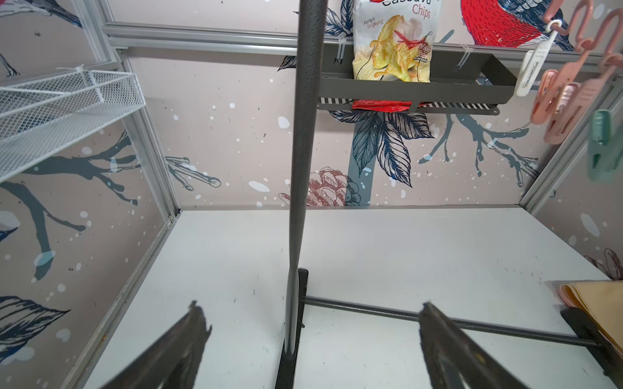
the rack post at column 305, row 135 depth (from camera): 0.152 metres
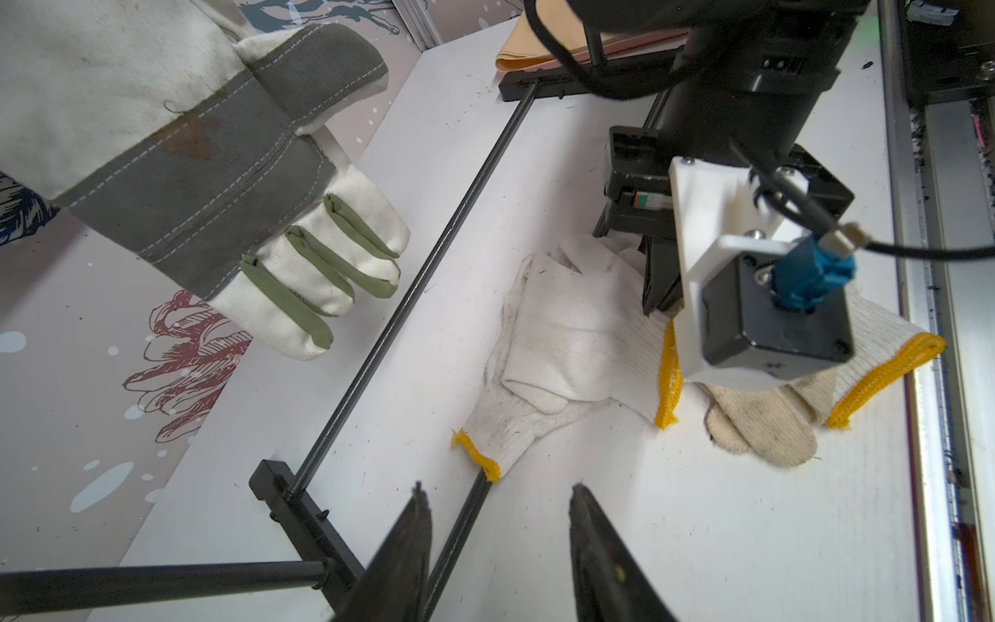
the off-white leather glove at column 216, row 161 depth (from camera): 0.205 metres
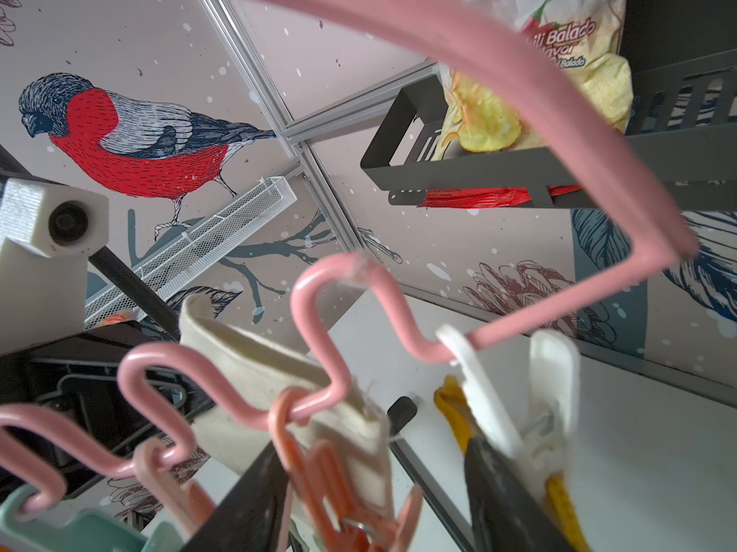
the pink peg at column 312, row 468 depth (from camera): 0.089 metres
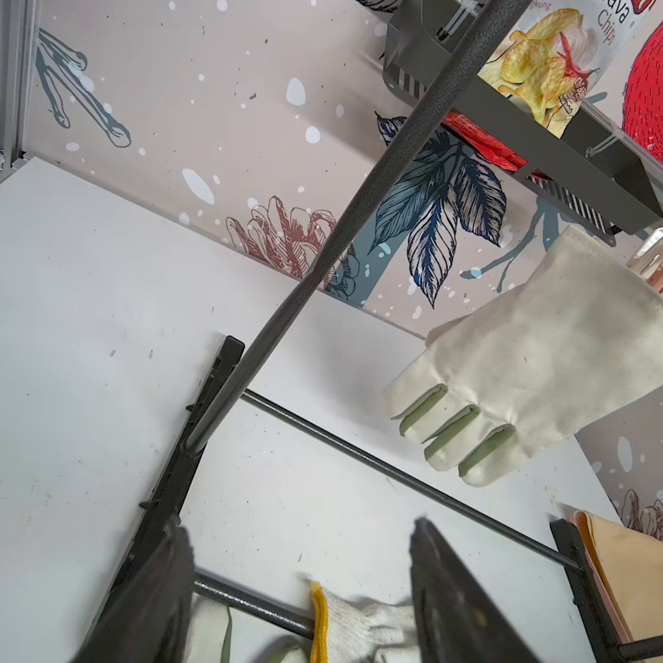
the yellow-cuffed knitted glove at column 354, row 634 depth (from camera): 0.336 metres
